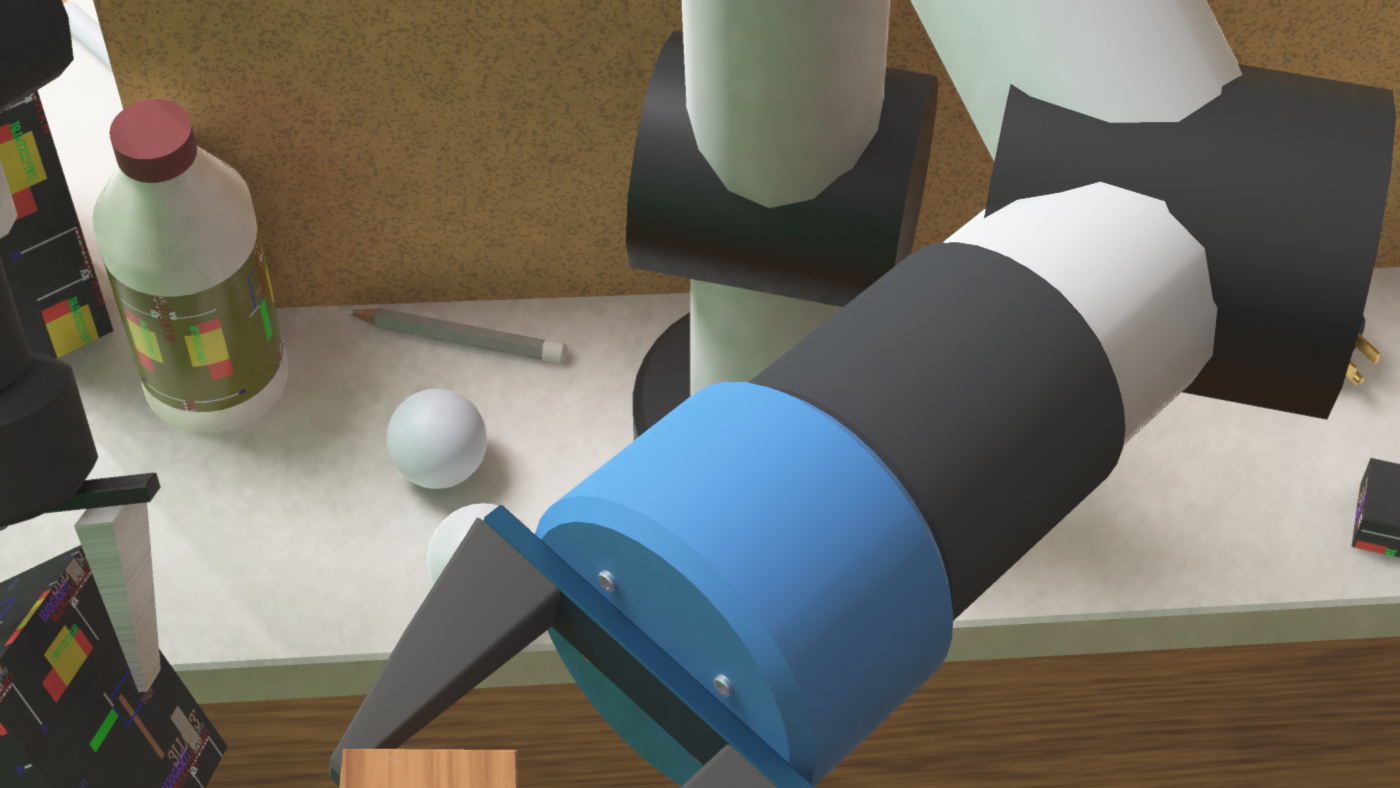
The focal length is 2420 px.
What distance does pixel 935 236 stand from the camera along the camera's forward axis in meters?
1.011

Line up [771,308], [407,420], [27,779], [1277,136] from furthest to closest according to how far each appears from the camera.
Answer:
[407,420]
[771,308]
[27,779]
[1277,136]

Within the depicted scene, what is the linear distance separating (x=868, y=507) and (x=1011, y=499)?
0.151ft

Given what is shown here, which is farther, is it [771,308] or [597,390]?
[597,390]

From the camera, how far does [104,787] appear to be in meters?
0.767

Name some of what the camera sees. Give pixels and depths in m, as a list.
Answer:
- bottle (188, 274): 0.908 m

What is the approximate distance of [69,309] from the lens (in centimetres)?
99.4

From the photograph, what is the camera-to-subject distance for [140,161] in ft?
2.881

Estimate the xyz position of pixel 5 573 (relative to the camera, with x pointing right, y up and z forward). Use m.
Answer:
(-0.273, -0.070, 0.949)

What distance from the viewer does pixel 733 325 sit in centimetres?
87.6

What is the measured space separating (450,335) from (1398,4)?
40.1 centimetres

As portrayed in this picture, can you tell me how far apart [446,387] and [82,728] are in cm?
27.4

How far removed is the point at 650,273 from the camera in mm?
1021

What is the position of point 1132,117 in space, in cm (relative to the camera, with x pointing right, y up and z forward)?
(10.5, 6.7, 58.8)

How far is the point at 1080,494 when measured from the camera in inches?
22.24

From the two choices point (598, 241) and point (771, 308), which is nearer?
point (771, 308)

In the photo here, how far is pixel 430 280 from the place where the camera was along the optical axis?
101.8 cm

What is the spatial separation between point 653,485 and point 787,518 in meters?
0.029
